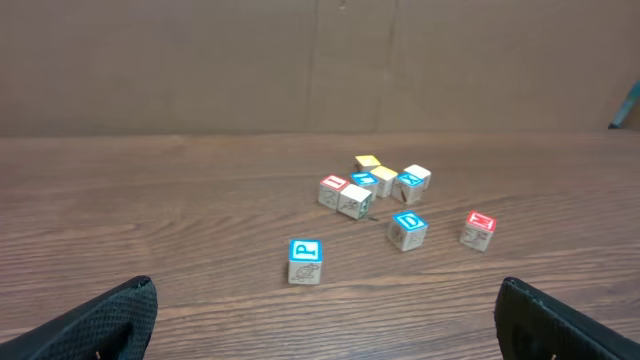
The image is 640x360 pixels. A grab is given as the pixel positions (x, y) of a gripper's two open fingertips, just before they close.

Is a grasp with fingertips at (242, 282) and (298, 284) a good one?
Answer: No

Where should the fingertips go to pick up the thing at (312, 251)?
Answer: [[277, 267], [329, 268]]

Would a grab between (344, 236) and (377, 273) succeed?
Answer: No

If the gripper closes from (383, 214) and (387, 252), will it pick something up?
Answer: No

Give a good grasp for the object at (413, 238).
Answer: [[382, 219], [432, 255]]

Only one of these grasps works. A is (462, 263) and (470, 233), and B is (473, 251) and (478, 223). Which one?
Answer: B

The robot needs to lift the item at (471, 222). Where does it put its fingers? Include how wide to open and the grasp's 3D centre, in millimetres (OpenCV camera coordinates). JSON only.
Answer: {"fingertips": [[454, 227], [497, 245]], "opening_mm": 51, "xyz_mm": [184, 66, 388]}

